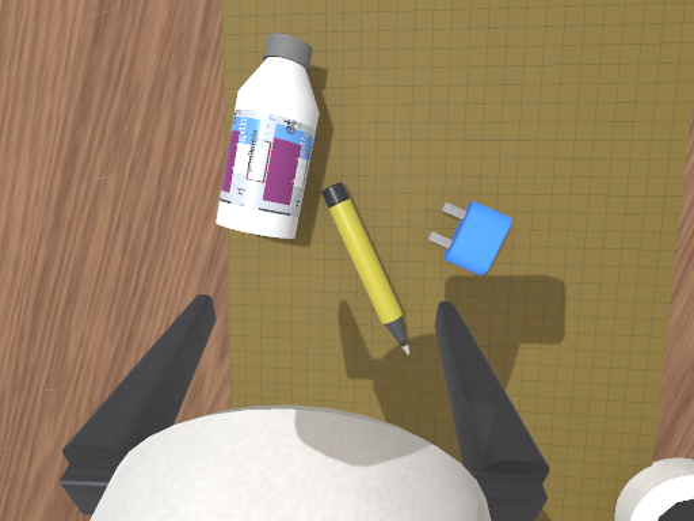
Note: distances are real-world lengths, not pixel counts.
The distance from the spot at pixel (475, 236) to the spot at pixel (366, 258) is 7.4 centimeters.
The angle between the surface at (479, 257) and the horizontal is 2 degrees.
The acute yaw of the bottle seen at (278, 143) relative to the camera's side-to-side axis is 78 degrees.
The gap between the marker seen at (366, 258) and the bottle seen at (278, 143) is 1.3 centimeters.
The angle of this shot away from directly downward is 8 degrees.
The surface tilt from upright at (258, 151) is 89 degrees.
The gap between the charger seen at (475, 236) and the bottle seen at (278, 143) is 9.1 centimeters.
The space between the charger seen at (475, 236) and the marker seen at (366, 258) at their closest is 3.8 centimeters.
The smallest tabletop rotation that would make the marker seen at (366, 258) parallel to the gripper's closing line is 64 degrees.
